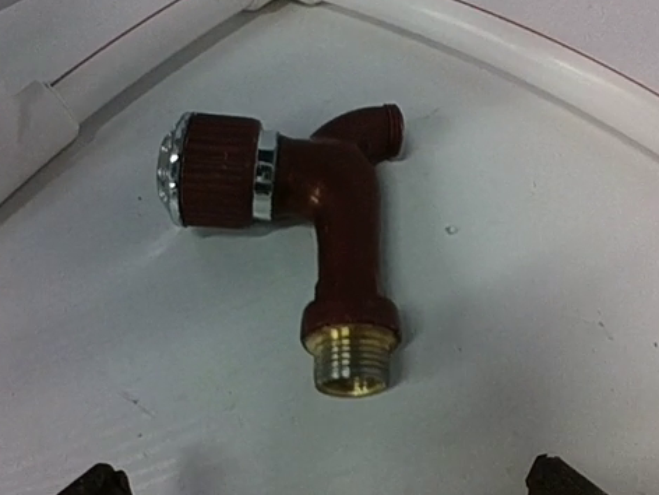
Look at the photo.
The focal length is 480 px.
Give me the depth of pixel (534, 181). Measure in metres. Leave out the unit.
=> 0.18
Work out how far pixel (70, 238) is from the camera's viewpoint. Measure in metres. Leave out the unit.
=> 0.17
What depth would a depth sensor at the camera report for pixel (10, 318) (metres)? Leave out the unit.
=> 0.15
What's the distance between pixel (10, 318) and pixel (115, 397) (metres)? Leave out the unit.
=> 0.06
Pixel (190, 449): less than 0.058 m from camera? (yes/no)
=> no
Report the point-to-point distance between pixel (274, 255) and pixel (534, 181). Measure in metres. Leave out the unit.
=> 0.10
